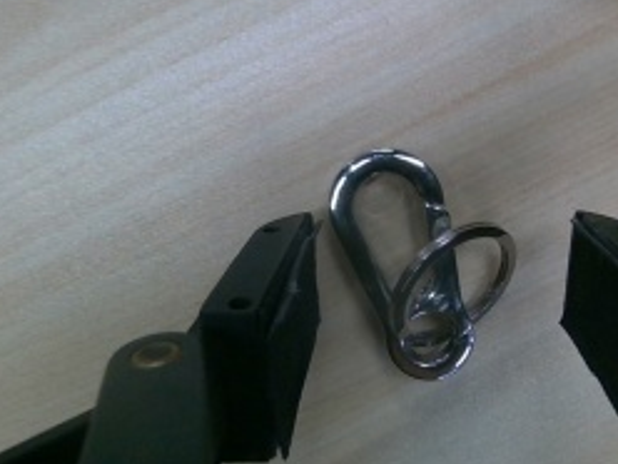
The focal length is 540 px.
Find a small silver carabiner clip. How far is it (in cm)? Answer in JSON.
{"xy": [429, 320], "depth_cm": 11.6}
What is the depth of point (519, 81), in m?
0.115
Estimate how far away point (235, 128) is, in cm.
10.6
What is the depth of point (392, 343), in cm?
11.2
